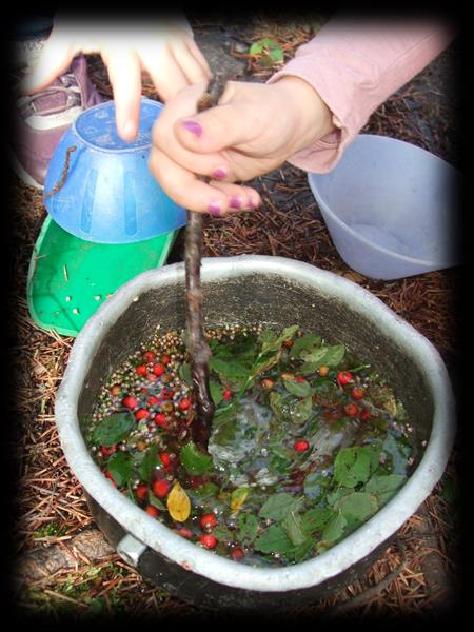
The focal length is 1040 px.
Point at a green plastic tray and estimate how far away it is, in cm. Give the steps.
Pixel: (83, 274)
Edge pixels: (27, 297), (178, 231)
Apparent size = √((178 - 27)² + (297 - 231)²) = 165 px
Physical size ≈ 14.0 cm
Depth = focal length · physical size / apparent size = 1040 · 14.0 / 165 = 88.2 cm
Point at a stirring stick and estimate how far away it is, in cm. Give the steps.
Pixel: (194, 301)
Edge pixels: (197, 443), (216, 74)
Apparent size = √((216 - 197)² + (443 - 74)²) = 369 px
Physical size ≈ 23.6 cm
Depth = focal length · physical size / apparent size = 1040 · 23.6 / 369 = 66.5 cm
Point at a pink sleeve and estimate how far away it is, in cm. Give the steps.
Pixel: (359, 74)
Edge pixels: (290, 158), (437, 23)
Apparent size = √((437 - 290)² + (158 - 23)²) = 200 px
Physical size ≈ 12.9 cm
Depth = focal length · physical size / apparent size = 1040 · 12.9 / 200 = 67.1 cm
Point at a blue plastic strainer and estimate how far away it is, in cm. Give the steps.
Pixel: (109, 181)
Edge pixels: (82, 113), (133, 241)
Apparent size = √((133 - 82)² + (241 - 113)²) = 138 px
Physical size ≈ 11.1 cm
Depth = focal length · physical size / apparent size = 1040 · 11.1 / 138 = 83.7 cm
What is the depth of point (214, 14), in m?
1.139
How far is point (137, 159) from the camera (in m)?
0.830
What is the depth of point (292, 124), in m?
0.636
